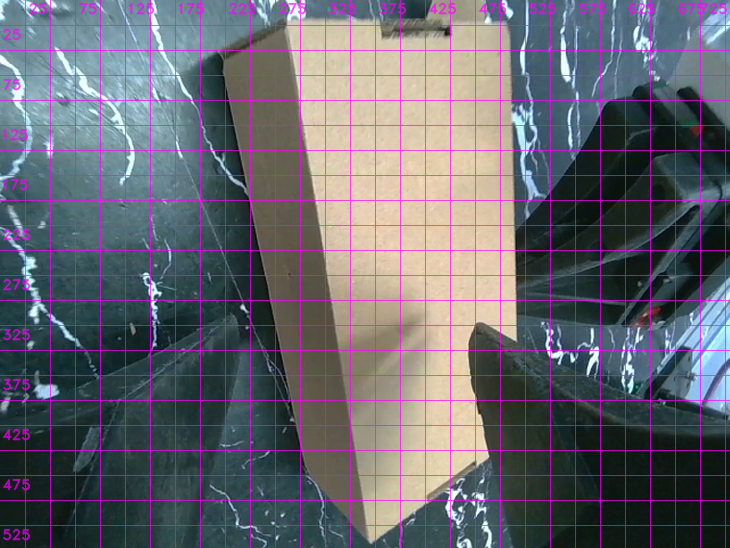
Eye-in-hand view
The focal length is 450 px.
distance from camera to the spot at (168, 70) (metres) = 0.145
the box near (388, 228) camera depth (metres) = 0.146
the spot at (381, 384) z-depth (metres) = 0.158
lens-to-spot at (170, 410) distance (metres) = 0.097
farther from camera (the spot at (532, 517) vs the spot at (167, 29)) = spot at (167, 29)
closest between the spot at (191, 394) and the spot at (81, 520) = spot at (81, 520)
